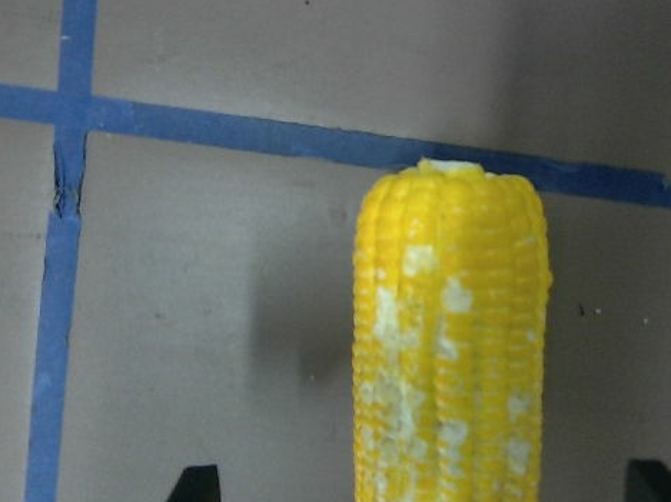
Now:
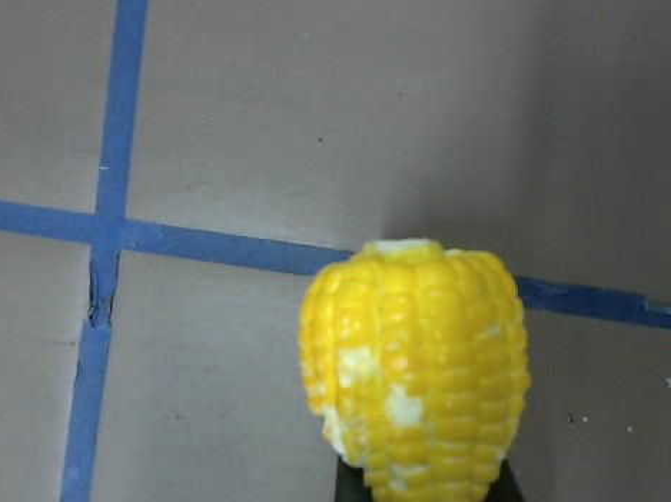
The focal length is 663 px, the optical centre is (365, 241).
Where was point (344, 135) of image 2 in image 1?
out of view
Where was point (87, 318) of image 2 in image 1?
[54, 207]
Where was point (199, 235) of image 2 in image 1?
[175, 113]
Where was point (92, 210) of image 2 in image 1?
[54, 87]
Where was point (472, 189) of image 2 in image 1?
[477, 58]
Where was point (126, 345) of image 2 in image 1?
[97, 237]
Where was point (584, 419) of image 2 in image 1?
[597, 311]
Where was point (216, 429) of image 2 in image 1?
[199, 328]
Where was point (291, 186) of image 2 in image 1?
[276, 57]
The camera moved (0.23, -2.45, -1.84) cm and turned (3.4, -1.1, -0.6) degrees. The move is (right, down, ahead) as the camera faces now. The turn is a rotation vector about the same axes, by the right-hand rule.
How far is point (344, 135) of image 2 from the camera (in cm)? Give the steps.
In image 1: out of view, so can't triangulate
Estimated depth ≈ 21.3 cm
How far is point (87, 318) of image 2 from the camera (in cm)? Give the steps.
In image 1: (54, 207)
Lens distortion: small
With the camera's turn undone = (54, 207) rotated by (-3.4, 1.1, 0.6) degrees = (70, 243)
Parallax in y = 243 - 318 = -75 px
Pixels from centre = 243 - 241 = 2 px
Depth = (focal length × move down - pixels from centre × move ahead) / parallax = (663 × (-2.45) - 2 × (-1.84)) / (-75) = (-1624.35 - (-3.68)) / (-75) = -1620.67 / (-75) = 21.6 cm
